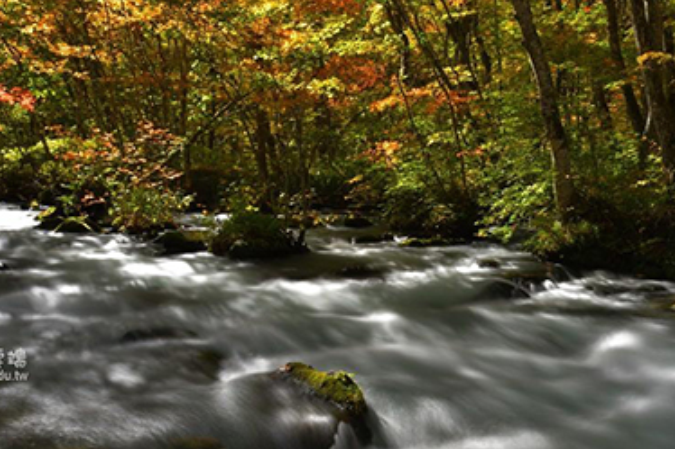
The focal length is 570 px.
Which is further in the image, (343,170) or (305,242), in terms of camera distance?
(343,170)

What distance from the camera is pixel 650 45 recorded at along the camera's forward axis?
880 cm

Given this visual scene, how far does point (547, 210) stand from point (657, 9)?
357 centimetres

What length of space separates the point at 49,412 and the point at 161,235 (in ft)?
23.9

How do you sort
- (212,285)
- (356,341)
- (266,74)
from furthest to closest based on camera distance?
(266,74) → (212,285) → (356,341)

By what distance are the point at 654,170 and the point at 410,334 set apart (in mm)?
5766

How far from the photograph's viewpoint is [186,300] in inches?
313

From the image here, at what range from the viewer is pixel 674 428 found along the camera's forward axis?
4201mm

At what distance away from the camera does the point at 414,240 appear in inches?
460

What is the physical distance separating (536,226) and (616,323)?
11.0 ft

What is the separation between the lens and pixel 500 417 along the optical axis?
15.0 ft

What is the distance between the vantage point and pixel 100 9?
1519 centimetres

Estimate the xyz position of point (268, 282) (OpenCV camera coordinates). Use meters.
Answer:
(-1.05, 0.91, 9.07)

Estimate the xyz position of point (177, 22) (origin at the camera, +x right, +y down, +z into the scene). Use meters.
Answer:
(-3.25, -4.18, 12.76)

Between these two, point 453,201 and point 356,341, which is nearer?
point 356,341

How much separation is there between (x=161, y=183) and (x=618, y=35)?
10.7 meters

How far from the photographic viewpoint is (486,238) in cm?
1187

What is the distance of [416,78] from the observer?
14829mm

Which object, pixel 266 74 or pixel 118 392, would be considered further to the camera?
pixel 266 74

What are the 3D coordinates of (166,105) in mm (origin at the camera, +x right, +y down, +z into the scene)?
(-5137, -3615, 18721)

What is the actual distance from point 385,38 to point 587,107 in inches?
234

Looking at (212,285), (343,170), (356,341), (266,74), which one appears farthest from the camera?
(343,170)

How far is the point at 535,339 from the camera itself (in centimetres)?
648
